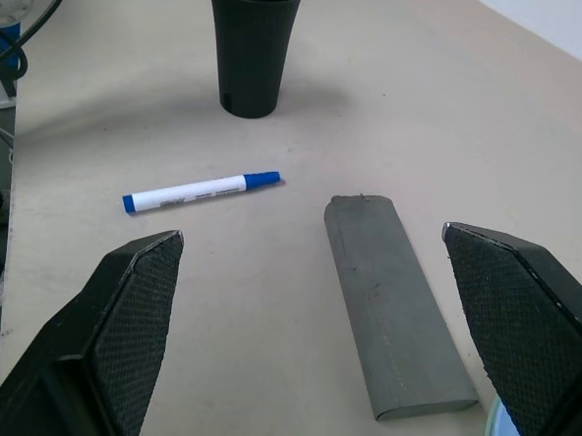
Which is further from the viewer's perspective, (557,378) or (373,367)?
(373,367)

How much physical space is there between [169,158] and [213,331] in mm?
174

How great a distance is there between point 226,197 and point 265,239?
0.054m

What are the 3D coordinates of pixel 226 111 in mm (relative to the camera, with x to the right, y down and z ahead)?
(-67, -111, 403)

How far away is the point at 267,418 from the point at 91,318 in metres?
0.176

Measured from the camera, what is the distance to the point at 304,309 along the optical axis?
256 mm

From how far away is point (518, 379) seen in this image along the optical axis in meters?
0.073

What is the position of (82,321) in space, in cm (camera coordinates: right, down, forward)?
(-3.3, 1.6, 6.0)

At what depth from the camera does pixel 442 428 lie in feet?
0.709

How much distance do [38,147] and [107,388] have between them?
351mm

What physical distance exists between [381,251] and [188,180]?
17.0 cm

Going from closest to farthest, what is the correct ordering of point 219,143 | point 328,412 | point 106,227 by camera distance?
point 328,412 → point 106,227 → point 219,143

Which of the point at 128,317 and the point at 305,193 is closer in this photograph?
the point at 128,317

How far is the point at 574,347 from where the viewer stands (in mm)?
60

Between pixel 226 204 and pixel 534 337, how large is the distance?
0.871ft

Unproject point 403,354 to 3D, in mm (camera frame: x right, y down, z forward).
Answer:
(64, 78, 224)

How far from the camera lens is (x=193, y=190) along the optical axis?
1.008 feet

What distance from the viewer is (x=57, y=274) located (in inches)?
10.09

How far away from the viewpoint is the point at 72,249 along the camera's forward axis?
0.888ft

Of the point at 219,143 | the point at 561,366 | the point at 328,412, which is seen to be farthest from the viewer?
the point at 219,143

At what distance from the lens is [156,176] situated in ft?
1.077

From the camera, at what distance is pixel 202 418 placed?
20.5cm
